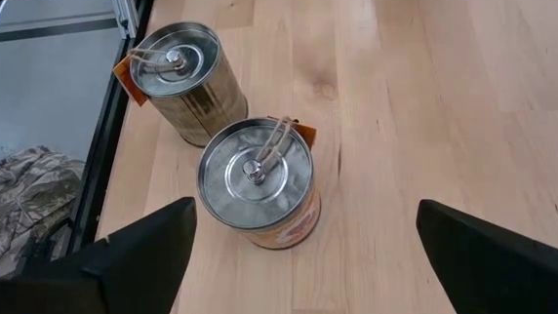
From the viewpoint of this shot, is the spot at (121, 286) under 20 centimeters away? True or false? True.
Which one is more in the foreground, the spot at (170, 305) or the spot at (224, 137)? The spot at (170, 305).
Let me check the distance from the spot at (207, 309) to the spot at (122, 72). 20 centimeters.
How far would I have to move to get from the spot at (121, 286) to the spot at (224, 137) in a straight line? 15 centimeters.
